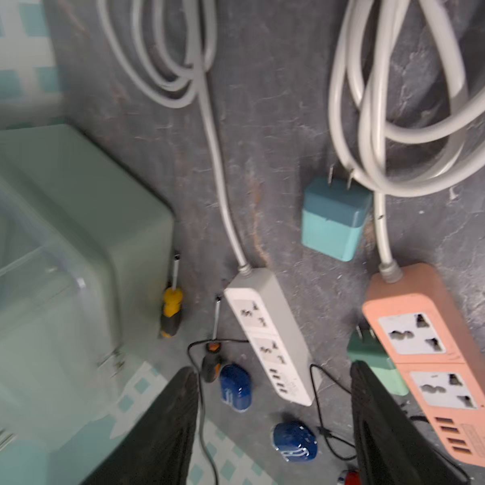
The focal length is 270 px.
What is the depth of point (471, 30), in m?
0.126
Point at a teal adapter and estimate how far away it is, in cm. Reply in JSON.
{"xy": [335, 207], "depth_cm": 18.0}
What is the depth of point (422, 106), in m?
0.150
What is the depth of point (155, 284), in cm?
36.7
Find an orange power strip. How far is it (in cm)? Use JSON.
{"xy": [411, 312], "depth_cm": 18.1}
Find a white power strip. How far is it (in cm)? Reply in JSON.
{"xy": [254, 294], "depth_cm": 26.8}
